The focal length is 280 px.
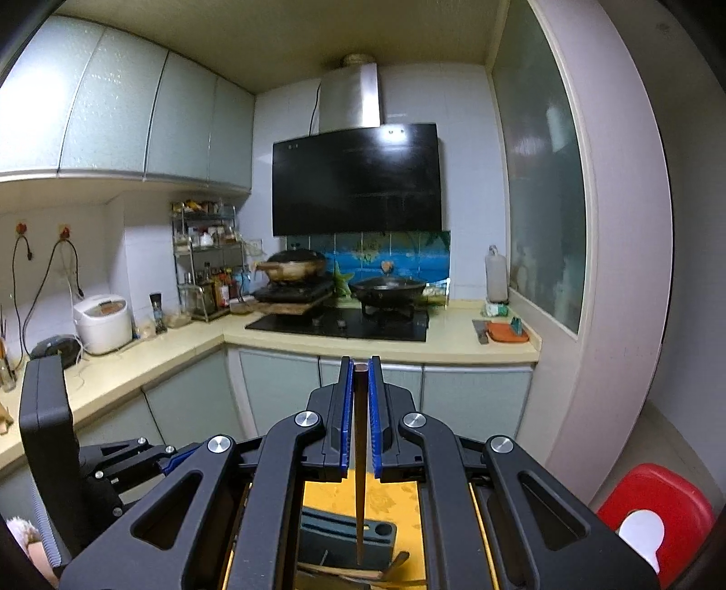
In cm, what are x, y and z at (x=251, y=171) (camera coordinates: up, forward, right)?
(76.4, 148.0, -65.9)

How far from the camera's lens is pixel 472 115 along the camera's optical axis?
113.0 cm

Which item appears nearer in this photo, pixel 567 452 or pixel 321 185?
pixel 567 452

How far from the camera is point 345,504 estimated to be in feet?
1.32

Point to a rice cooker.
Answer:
(105, 322)

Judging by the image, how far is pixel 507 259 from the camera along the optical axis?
122.3 centimetres

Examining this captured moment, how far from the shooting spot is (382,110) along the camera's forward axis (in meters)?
1.23

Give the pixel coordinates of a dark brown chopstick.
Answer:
(360, 476)

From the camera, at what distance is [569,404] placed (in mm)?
512

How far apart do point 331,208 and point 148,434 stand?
1226 millimetres

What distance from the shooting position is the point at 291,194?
4.304ft

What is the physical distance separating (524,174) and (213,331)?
144.2cm

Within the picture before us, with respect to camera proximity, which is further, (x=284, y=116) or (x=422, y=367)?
(x=284, y=116)

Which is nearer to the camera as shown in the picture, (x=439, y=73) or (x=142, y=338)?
(x=142, y=338)

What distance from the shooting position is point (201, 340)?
0.96m

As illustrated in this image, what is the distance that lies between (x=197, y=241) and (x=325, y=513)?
131.6cm

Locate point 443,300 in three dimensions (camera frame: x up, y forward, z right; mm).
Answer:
(-13, 1360, 416)

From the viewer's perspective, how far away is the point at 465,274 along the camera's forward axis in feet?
4.31

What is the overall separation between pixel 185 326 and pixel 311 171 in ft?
3.18
